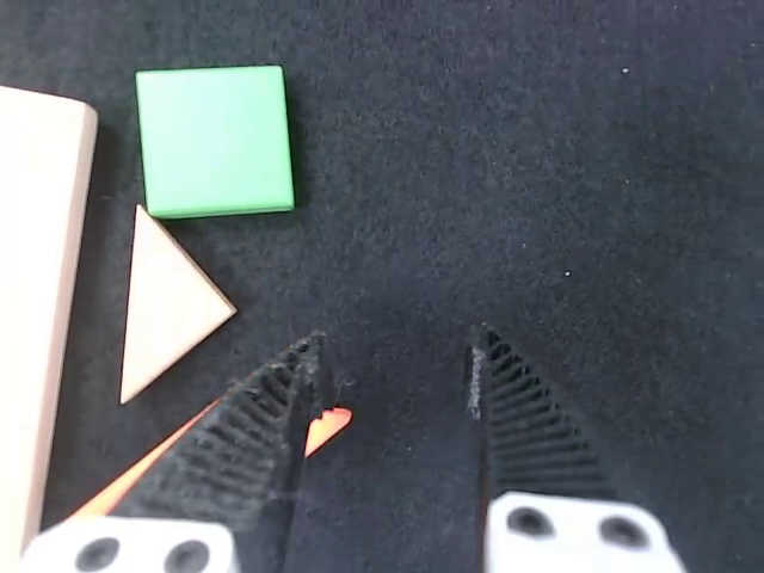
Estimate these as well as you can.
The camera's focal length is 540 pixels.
> Suppose the left side of the image were blacked out. Would the tan triangle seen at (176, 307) be hidden?
yes
> Does moving the green square to the image centre require increasing its x-coordinate?
yes
